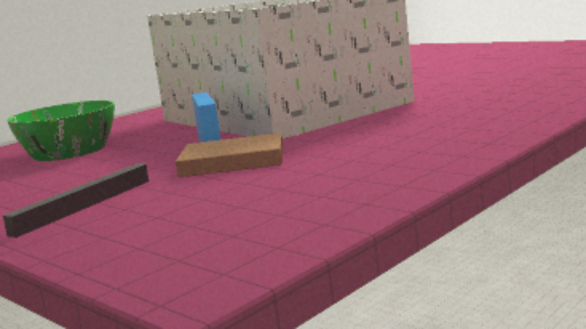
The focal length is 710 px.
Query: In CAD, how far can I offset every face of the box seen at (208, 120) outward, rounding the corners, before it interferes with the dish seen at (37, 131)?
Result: approx. 9.4 cm
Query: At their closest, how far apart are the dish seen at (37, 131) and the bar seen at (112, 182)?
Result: approx. 15.4 cm
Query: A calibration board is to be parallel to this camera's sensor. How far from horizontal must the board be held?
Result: approx. 75 degrees
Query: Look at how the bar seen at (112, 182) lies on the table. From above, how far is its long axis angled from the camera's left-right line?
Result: approx. 57 degrees
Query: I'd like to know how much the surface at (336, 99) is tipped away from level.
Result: approx. 90 degrees
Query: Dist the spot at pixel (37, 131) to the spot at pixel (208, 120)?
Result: approx. 19.1 cm
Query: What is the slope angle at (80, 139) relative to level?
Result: approx. 66 degrees
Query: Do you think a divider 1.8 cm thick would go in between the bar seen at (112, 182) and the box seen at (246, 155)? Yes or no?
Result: yes
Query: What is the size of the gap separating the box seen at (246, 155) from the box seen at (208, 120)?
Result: approx. 0.8 cm
